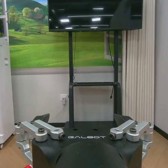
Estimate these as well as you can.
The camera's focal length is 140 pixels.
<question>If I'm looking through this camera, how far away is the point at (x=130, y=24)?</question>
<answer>about 1.43 m</answer>
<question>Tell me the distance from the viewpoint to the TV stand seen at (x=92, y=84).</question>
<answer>about 1.45 m</answer>
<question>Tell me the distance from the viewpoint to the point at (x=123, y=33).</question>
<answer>about 1.58 m</answer>
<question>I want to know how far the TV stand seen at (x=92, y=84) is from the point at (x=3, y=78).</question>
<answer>about 0.89 m</answer>
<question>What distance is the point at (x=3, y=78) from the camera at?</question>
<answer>about 1.27 m</answer>
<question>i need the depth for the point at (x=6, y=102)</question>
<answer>about 1.34 m</answer>
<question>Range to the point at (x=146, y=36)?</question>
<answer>about 1.57 m</answer>
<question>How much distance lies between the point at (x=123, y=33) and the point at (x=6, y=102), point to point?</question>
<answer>about 1.46 m</answer>
